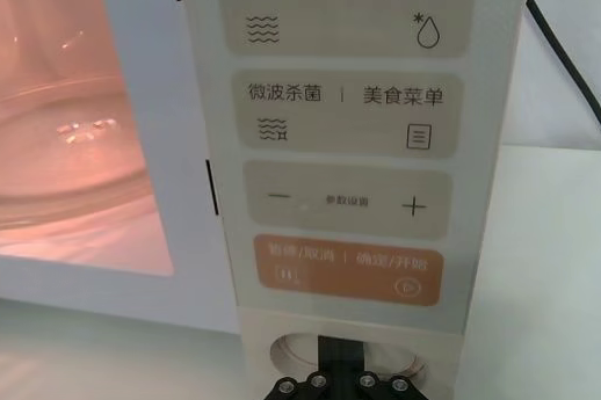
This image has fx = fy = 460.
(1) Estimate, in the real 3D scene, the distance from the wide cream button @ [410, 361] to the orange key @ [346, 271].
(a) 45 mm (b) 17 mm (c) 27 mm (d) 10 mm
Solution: (a) 45 mm
